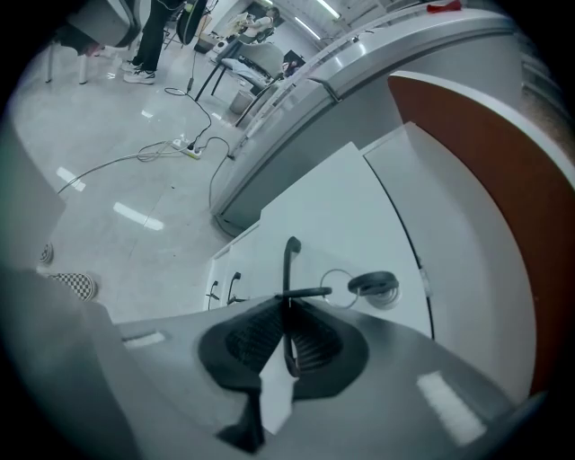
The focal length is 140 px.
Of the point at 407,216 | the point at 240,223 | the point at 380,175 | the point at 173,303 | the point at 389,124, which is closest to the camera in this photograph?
the point at 407,216

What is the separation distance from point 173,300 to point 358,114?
825mm

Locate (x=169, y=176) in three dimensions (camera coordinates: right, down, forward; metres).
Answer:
(-0.606, -0.262, 0.538)

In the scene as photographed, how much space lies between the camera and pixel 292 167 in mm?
406

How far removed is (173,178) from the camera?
55.2 cm

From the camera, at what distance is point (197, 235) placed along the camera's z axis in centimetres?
55.5

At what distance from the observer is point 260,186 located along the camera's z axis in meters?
0.471

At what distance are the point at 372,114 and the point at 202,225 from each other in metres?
0.758

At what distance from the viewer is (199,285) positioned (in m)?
0.477

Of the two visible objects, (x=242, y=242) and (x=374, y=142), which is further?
(x=242, y=242)

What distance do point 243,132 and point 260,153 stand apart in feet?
3.740

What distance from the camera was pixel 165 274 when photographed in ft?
1.322

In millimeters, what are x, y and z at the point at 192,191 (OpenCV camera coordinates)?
(-498, -188, 611)

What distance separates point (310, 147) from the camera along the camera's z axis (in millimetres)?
347

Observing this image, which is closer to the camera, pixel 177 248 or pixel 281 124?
pixel 281 124

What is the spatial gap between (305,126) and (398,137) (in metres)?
0.248

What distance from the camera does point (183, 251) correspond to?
488 mm
